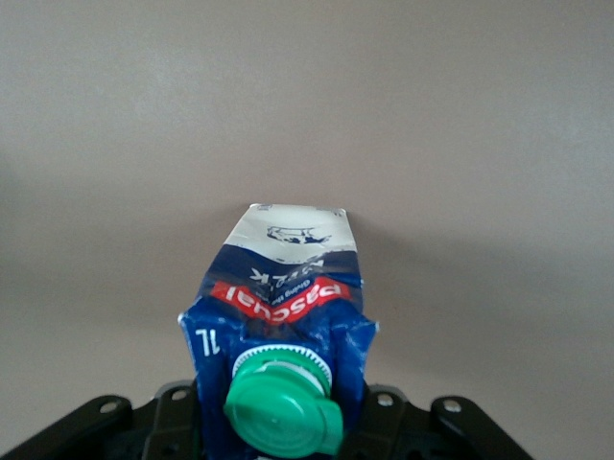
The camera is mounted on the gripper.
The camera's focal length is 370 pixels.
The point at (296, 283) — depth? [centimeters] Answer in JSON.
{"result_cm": 14.6}
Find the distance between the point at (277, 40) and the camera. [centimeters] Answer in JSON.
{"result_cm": 28.6}
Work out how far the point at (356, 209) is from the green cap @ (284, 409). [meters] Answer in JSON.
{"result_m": 0.221}
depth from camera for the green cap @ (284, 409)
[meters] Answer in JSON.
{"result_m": 0.103}
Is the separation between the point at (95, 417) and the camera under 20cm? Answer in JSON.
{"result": true}
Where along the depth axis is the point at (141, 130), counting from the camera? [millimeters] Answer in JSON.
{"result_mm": 305}
